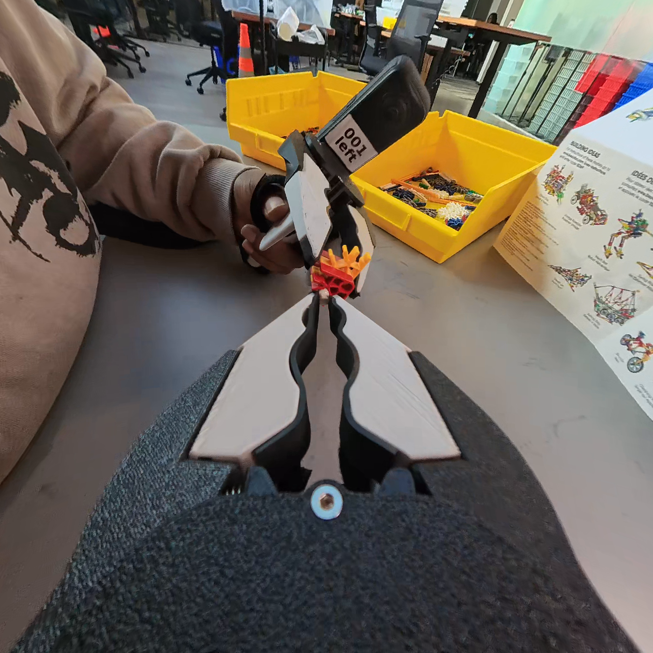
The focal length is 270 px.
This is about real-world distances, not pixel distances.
point-to-point distance point (236,50)–point (606,510)	3.44 m.
point (133,110) distance from lens	0.29 m.
point (647,14) distance from viewpoint	2.83 m.
est. distance point (567,70) to point (647,14)	0.90 m.
